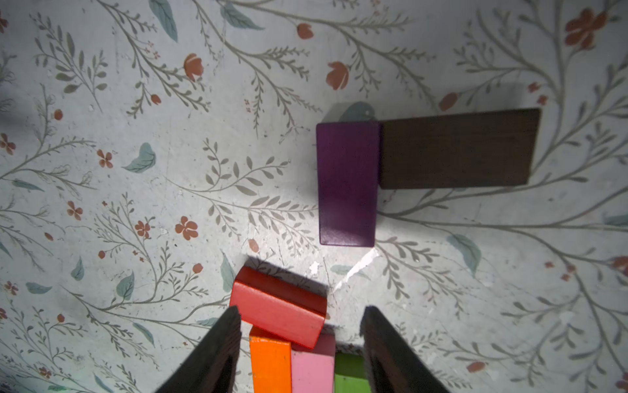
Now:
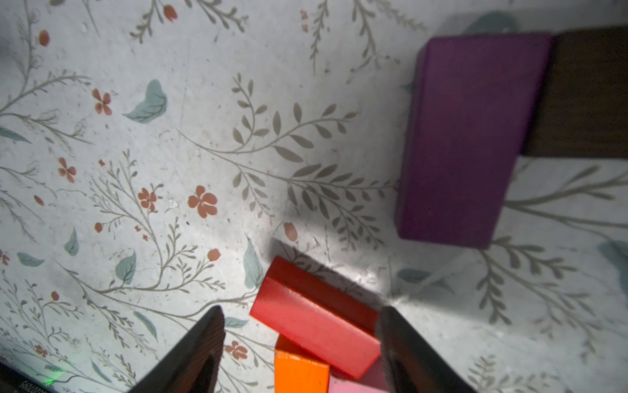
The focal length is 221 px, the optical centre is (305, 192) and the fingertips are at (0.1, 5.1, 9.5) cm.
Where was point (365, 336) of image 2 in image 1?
[313, 315]
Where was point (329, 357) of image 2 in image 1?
[289, 335]
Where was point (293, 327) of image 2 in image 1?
[260, 316]
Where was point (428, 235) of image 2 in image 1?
[338, 241]
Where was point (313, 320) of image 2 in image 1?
[274, 309]
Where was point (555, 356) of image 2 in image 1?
[441, 317]
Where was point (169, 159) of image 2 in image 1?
[159, 198]
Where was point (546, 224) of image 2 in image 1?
[415, 227]
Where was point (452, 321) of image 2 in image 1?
[372, 300]
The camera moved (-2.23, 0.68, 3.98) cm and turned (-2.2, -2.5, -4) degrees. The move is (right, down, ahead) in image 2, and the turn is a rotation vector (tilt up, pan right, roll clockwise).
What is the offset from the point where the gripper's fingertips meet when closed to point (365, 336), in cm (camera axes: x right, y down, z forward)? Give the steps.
In image 1: (313, 315)
Lens distortion: small
With the camera's turn undone = (313, 315) rotated by (2.2, 2.5, 4) degrees = (314, 305)
Parallax in x = 314 − 365 = -51 px
Pixels from centre = 314 − 305 = 9 px
Depth = (focal length × move right − pixels from centre × move ahead) / parallax = (221 × (-2.23) − 9 × 3.98) / (-51) = (-492.83 − 35.82) / (-51) = -528.65 / (-51) = 10.4 cm
Right of the camera ≈ 2.9 cm
Down from the camera ≈ 6.3 cm
Offset = (right, down, depth) − fingertips = (2.9, 6.3, 10.4) − (0.1, 5.1, 9.5) = (2.8, 1.2, 0.9) cm
Between the fingers? maybe
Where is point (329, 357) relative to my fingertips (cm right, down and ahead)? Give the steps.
In image 1: (289, 335)
Lens distortion: small
With the camera's turn undone = (289, 335) rotated by (2.2, 2.5, 4) degrees = (290, 322)
Parallax in x = 290 − 329 = -39 px
Pixels from centre = 290 − 305 = -15 px
Depth = (focal length × move right − pixels from centre × move ahead) / parallax = (221 × (-2.23) − (-15) × 3.98) / (-39) = (-492.83 − (-59.7)) / (-39) = -433.13 / (-39) = 11.1 cm
Right of the camera ≈ 1.2 cm
Down from the camera ≈ 7.8 cm
Offset = (right, down, depth) − fingertips = (1.2, 7.8, 11.1) − (0.1, 5.1, 9.5) = (1.1, 2.7, 1.6) cm
Between the fingers? no
